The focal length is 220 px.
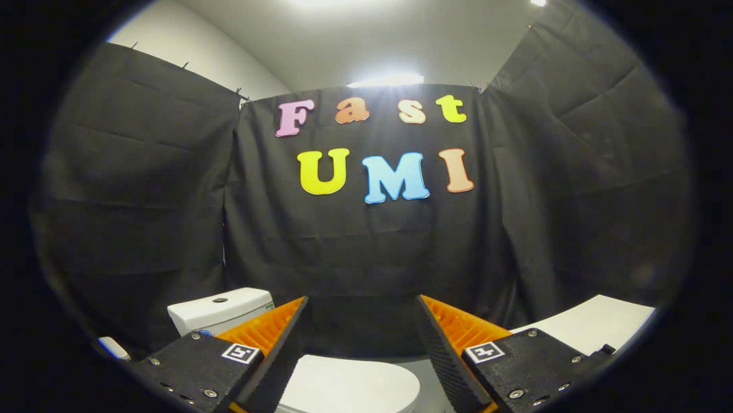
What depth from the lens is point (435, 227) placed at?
121.9 cm

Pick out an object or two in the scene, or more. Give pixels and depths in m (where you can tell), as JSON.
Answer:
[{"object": "toilet", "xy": [308, 388]}, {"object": "small button", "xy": [220, 300], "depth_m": 0.517}, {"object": "white worktop", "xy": [597, 323]}, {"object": "black cloth wall", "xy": [363, 245], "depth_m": 1.209}]

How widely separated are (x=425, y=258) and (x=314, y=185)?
0.820 m

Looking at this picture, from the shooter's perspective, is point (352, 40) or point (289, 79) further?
point (289, 79)

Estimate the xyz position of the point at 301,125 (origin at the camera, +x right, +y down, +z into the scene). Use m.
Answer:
(-0.480, -0.684, 1.490)

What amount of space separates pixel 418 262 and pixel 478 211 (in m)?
0.496

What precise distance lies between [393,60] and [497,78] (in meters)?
2.223

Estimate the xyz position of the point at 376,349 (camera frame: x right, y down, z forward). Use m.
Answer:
(0.054, 0.964, 1.054)

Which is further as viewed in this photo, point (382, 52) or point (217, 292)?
point (382, 52)

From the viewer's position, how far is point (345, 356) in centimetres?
105.4

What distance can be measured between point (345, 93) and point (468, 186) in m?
1.232

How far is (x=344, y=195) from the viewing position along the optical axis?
1306 millimetres

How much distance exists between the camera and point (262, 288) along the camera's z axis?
116.2 centimetres

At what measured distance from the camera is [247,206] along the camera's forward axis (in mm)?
1281

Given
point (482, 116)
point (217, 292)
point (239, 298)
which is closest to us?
point (239, 298)

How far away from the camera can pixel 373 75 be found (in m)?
3.141

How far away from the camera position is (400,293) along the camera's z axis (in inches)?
44.35

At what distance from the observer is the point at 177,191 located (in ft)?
3.116
